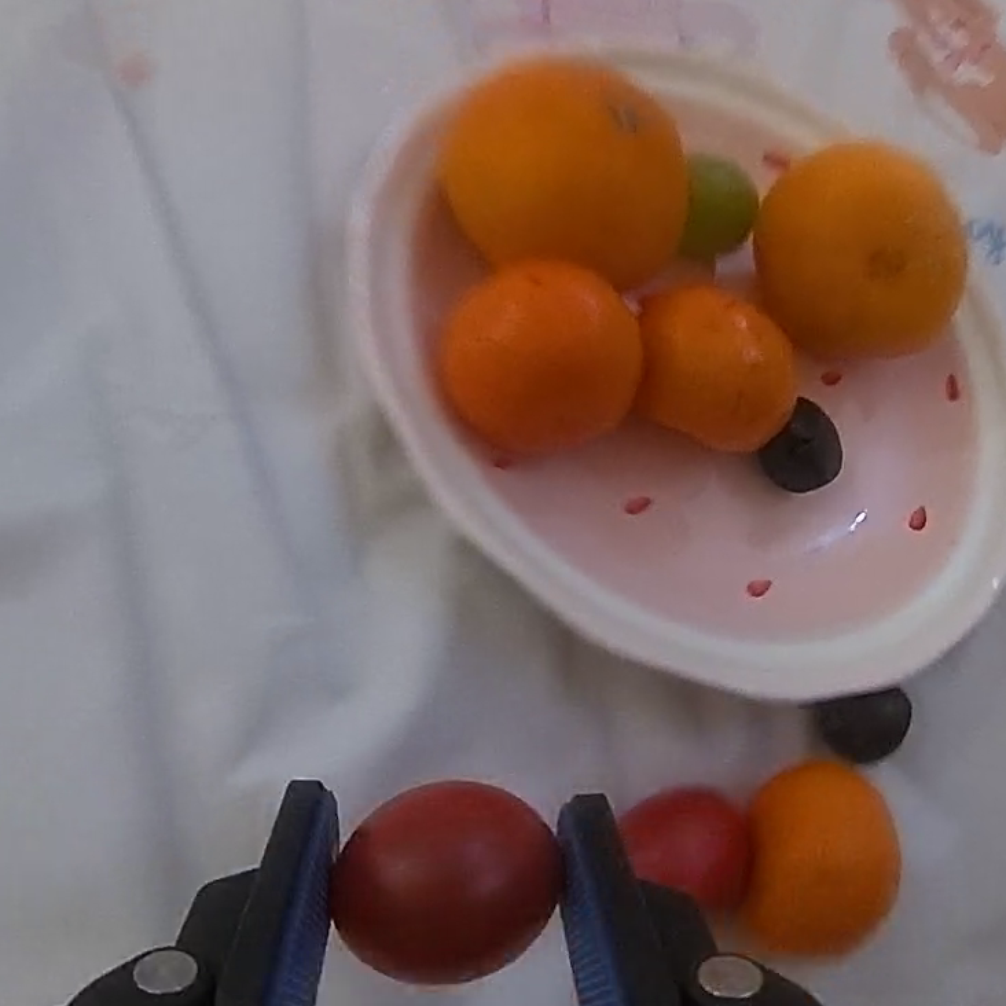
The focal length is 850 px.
Input: Suppose the robot spins its wrist half a turn around the camera's viewing axis. Would the green fruit at pixel (724,206) then appear right or left of the red cherry tomato at pixel (450,876)?
Output: left
Input: If this image had been mistakenly mirrored left-to-right, on which side of the red cherry tomato at pixel (450,876) would the green fruit at pixel (724,206) appear, left or right?
Output: left
